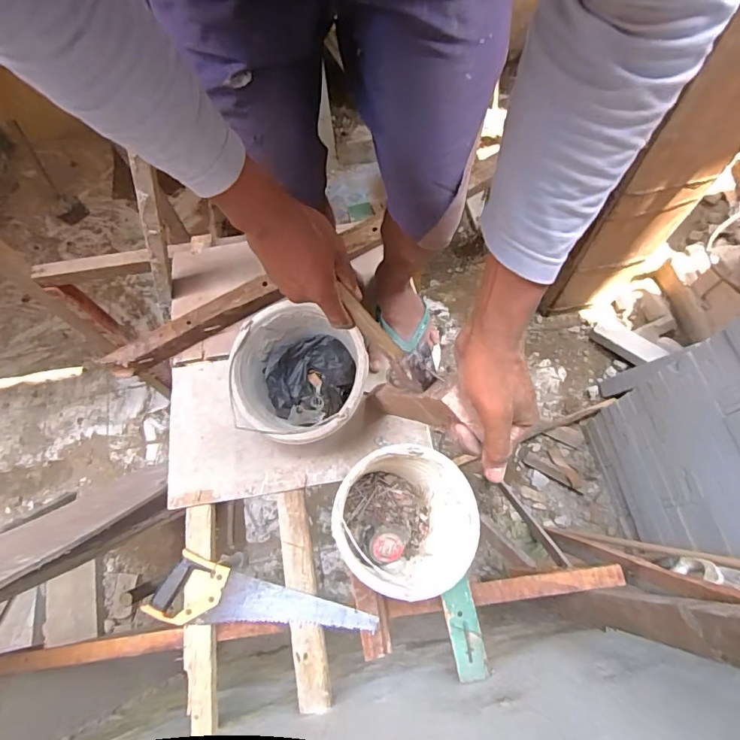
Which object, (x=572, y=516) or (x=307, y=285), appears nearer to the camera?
(x=307, y=285)

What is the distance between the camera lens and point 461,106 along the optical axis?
1.600 feet

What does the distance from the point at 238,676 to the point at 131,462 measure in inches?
40.78

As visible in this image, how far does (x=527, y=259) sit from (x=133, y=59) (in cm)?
30.1

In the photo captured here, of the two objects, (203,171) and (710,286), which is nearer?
(203,171)

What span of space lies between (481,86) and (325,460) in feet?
2.27

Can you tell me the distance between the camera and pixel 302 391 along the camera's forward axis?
919 millimetres

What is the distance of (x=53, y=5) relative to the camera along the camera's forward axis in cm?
26.8

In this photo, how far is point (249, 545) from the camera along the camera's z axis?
1961 millimetres

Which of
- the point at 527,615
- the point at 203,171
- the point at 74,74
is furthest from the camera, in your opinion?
the point at 527,615

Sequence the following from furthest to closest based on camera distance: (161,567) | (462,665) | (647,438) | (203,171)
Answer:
(161,567) > (647,438) > (462,665) > (203,171)

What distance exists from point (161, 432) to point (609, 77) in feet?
7.43

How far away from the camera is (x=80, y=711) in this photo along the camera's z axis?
110.7cm

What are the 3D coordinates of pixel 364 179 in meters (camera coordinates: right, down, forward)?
(-0.032, -1.075, 2.659)

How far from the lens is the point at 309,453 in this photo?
0.95 metres

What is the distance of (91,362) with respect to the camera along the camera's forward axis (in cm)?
237.3

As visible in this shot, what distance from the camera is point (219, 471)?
951 millimetres

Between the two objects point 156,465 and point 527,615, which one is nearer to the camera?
point 527,615

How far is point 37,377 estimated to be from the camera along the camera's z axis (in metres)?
2.33

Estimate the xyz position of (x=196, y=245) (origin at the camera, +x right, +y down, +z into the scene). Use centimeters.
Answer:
(-42.7, -30.7, 116.2)

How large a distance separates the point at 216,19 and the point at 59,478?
2.27 metres

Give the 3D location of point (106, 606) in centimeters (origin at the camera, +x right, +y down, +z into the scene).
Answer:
(-104.6, 93.9, 187.1)

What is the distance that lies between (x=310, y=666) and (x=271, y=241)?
2.471 feet
